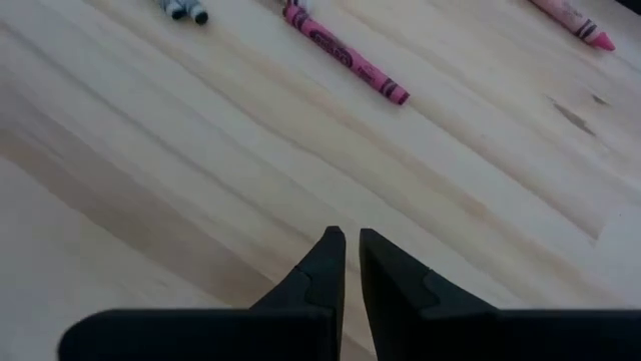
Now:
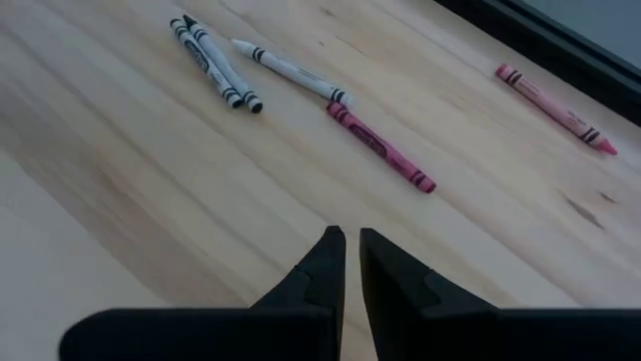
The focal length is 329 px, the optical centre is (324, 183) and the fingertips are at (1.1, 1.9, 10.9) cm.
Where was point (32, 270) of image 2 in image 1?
out of view
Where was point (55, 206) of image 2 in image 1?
out of view
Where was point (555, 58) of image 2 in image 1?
out of view
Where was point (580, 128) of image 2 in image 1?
[576, 22]
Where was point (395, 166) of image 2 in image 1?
[362, 75]
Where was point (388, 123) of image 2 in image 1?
[353, 27]
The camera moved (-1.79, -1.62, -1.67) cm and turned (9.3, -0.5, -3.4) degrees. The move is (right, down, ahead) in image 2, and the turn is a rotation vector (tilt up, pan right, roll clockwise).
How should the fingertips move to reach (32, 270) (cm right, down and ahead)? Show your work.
Same point in image 1: out of view, so can't triangulate
Estimated depth ≈ 16.8 cm
Right of the camera ≈ -15.1 cm
Down from the camera ≈ 4.5 cm
Offset = (right, down, depth) - fingertips = (-15.1, 4.5, 16.8) - (1.1, 1.9, 10.9) = (-16.2, 2.6, 5.9) cm
Would the fingertips close on that exact spot? no
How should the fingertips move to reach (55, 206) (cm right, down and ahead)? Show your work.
Same point in image 1: out of view, so can't triangulate
Estimated depth ≈ 18.0 cm
Right of the camera ≈ -15.0 cm
Down from the camera ≈ 1.3 cm
Offset = (right, down, depth) - fingertips = (-15.0, 1.3, 18.0) - (1.1, 1.9, 10.9) = (-16.1, -0.6, 7.1) cm
Would the fingertips close on that exact spot? no
